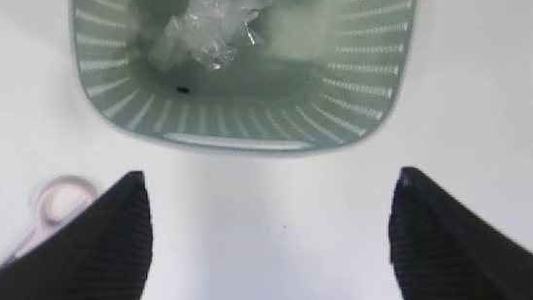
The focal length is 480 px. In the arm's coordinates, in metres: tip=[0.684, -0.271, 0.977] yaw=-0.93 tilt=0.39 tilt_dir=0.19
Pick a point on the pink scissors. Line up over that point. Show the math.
Pink scissors: at (53, 208)
Spot straight below the gripper: (216, 106)
Gap right in the picture ≈ -0.094 m
Gap up in the picture ≈ -0.059 m
Picture right, in the arm's axes = (cos(yaw), sin(yaw)) = (cos(-0.93), sin(-0.93)) = (0.598, -0.802)
Picture up, in the arm's axes = (-sin(yaw), cos(yaw)) = (0.802, 0.598)
Move = gap right × picture right + gap up × picture up = -0.094 × (0.598, -0.802) + (-0.059) × (0.802, 0.598) = (-0.104, 0.040) m
Goal = tip + move = (0.684, -0.271) + (-0.104, 0.040) = (0.580, -0.231) m
Distance to move = √((-0.104)² + 0.040²) = 0.111 m
Lined up to begin with (within 0.02 m)? 0.111 ≥ 0.02, so no
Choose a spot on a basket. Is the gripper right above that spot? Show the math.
Basket: at (244, 141)
Spot straight below the gripper: (216, 106)
Gap right in the picture ≈ 0.009 m
Gap up in the picture ≈ -0.011 m
Picture right, in the arm's axes = (cos(yaw), sin(yaw)) = (cos(-0.93), sin(-0.93)) = (0.598, -0.802)
Picture up, in the arm's axes = (-sin(yaw), cos(yaw)) = (0.802, 0.598)
Move = gap right × picture right + gap up × picture up = 0.009 × (0.598, -0.802) + (-0.011) × (0.802, 0.598) = (-0.003, -0.014) m
Goal = tip + move = (0.684, -0.271) + (-0.003, -0.014) = (0.681, -0.285) m
Distance to move = √((-0.003)² + (-0.014)²) = 0.014 m
Lined up (within 0.02 m)? 0.014 < 0.02, so yes
